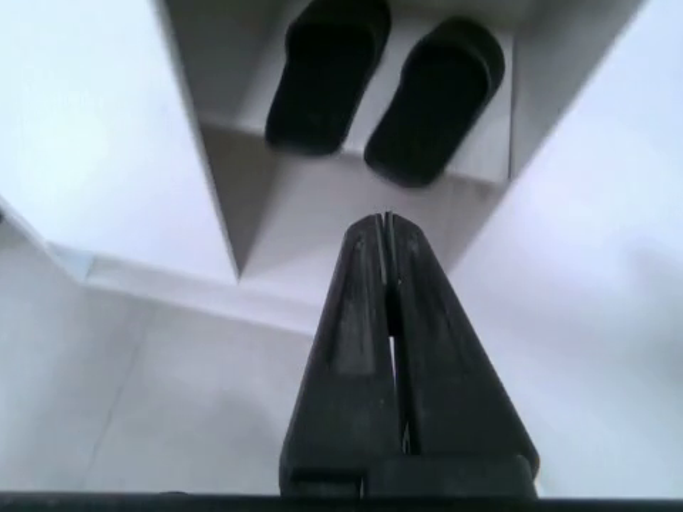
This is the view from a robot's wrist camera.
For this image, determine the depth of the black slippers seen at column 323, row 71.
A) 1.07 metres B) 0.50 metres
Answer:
B
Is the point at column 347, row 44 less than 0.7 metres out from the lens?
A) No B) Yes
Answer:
B
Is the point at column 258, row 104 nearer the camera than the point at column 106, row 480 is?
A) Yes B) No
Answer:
A
